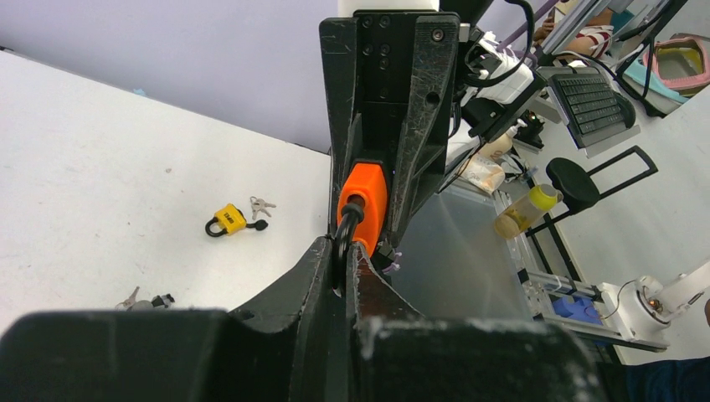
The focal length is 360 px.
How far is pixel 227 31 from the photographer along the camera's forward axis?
70.9cm

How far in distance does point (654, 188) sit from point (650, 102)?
0.52 metres

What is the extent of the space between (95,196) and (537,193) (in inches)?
35.60

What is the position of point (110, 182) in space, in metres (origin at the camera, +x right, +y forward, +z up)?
(-0.408, 0.604, 0.038)

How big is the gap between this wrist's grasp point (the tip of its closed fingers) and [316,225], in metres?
0.59

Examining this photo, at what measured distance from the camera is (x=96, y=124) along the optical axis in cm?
66.3

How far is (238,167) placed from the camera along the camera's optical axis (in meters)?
0.74

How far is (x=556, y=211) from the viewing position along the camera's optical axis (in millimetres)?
2493

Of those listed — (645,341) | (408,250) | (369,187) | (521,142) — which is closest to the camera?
(369,187)

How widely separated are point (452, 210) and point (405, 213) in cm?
79.8

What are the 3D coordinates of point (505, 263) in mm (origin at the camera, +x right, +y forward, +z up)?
(387, 918, -147)

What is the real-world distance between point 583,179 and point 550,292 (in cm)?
126.0

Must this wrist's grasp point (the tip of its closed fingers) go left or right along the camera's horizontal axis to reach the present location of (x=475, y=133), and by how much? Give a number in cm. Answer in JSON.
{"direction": "right", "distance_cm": 19.3}

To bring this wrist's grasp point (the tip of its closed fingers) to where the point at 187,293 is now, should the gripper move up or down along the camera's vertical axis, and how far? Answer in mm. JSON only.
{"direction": "down", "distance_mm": 116}

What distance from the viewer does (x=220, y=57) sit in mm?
748

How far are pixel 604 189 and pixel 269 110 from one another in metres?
2.02

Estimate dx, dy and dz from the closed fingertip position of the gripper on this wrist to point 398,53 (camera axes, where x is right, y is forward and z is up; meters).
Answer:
(0.031, 0.057, 0.104)

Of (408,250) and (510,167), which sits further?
(510,167)

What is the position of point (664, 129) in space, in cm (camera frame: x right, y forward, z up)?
(179.7, 206.5, 44.0)

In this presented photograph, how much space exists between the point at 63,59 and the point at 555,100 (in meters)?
0.98

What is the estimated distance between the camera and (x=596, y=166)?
6.819ft

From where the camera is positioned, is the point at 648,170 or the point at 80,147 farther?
the point at 648,170

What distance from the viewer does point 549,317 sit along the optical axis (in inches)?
33.14

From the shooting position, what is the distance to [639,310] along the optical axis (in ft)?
2.90

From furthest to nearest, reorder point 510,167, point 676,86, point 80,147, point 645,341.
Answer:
point 510,167
point 676,86
point 645,341
point 80,147

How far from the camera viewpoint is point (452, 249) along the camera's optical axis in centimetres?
86.5

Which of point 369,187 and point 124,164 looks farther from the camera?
point 124,164
